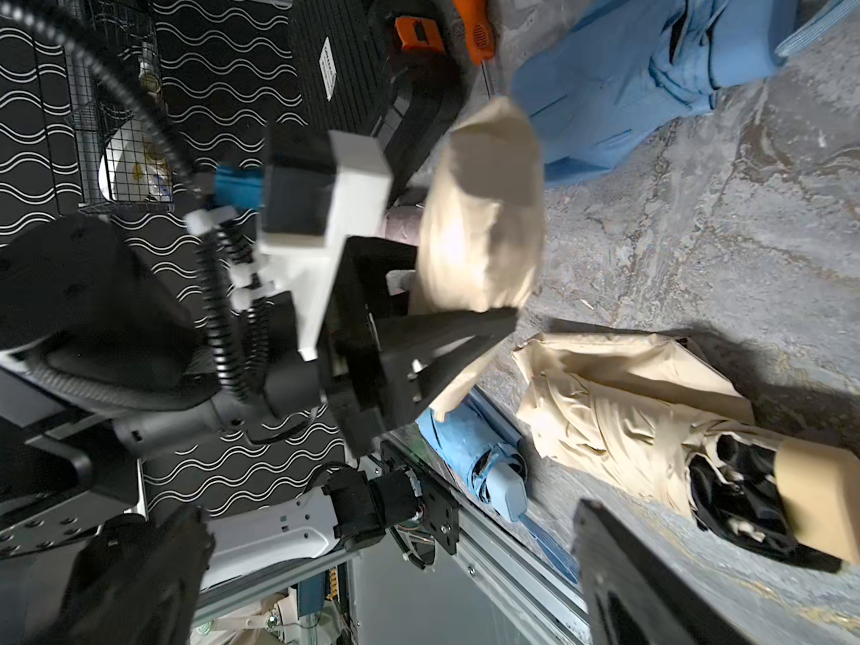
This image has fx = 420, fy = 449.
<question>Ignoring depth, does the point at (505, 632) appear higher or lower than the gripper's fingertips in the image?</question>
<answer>lower</answer>
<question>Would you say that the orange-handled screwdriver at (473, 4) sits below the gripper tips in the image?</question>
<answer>no</answer>
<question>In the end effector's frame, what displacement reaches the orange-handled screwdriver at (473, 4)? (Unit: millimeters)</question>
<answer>right 70, up 136, forward 387</answer>
